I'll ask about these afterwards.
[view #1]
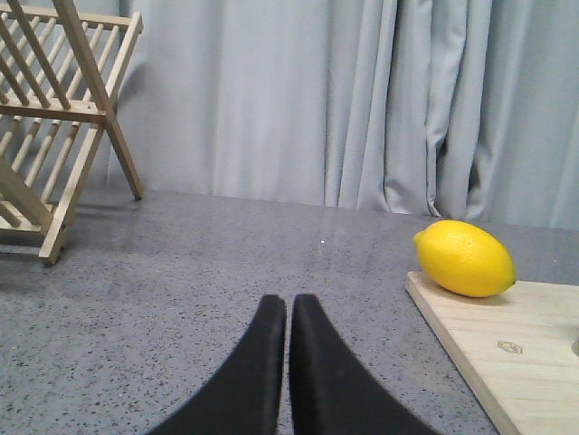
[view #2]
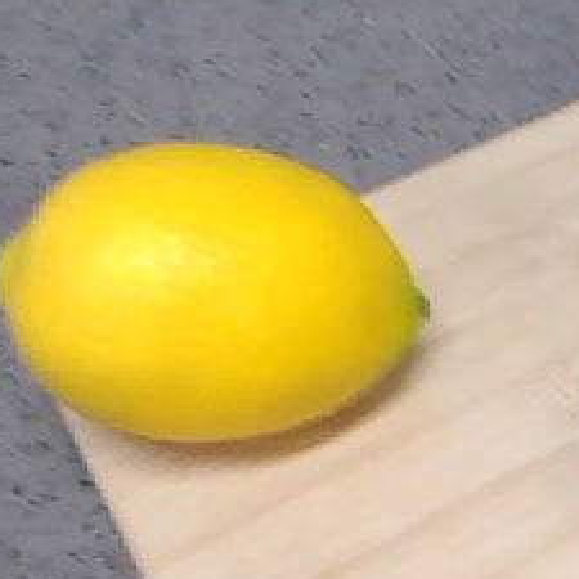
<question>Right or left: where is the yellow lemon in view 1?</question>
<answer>Right.</answer>
